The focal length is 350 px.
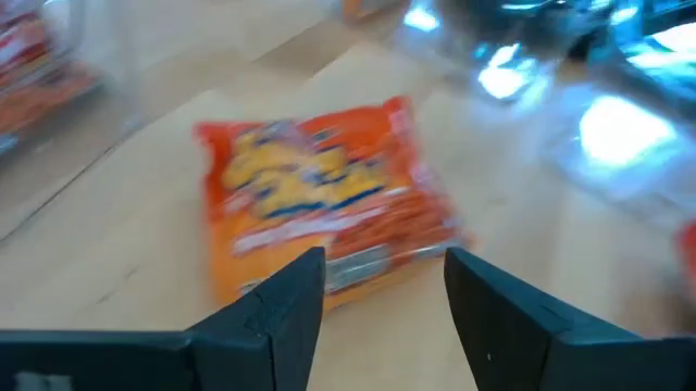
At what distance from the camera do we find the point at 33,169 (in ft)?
0.661

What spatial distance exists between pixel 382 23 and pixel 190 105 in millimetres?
244

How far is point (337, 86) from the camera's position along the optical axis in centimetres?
31.3

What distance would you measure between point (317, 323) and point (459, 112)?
11.37 inches

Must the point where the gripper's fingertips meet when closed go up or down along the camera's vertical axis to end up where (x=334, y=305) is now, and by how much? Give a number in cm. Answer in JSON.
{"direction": "down", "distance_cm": 3.9}

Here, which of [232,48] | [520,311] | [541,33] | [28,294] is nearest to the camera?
[520,311]

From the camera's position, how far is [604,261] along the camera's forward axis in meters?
0.262

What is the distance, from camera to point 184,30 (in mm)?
309

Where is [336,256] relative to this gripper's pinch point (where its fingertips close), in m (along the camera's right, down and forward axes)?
(-0.018, 0.011, 0.074)

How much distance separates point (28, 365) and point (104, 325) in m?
0.158

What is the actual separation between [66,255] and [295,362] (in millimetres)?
170

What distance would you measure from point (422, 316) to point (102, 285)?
0.557 feet

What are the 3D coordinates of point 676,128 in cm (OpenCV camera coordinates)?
(39.3, -8.5, 42.0)

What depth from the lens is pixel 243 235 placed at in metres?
0.181

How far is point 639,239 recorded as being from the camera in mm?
286

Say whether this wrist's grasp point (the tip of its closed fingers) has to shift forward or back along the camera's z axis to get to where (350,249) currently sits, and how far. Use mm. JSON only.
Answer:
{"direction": "forward", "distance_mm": 77}

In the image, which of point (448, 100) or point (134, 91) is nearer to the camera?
point (134, 91)

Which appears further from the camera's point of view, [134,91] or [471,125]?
[471,125]

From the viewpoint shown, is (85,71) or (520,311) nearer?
(520,311)

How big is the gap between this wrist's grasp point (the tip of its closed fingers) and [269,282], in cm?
4.2

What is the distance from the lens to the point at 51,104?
22.7cm

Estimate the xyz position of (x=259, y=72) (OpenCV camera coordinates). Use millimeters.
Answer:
(-78, -108, 299)

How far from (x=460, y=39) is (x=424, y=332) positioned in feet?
1.176

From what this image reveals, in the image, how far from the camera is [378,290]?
20.6cm

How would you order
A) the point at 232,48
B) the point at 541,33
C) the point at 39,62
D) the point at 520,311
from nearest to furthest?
the point at 520,311, the point at 39,62, the point at 232,48, the point at 541,33

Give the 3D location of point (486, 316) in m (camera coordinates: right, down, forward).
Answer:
(0.030, 0.026, 0.079)

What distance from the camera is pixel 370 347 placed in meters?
0.186
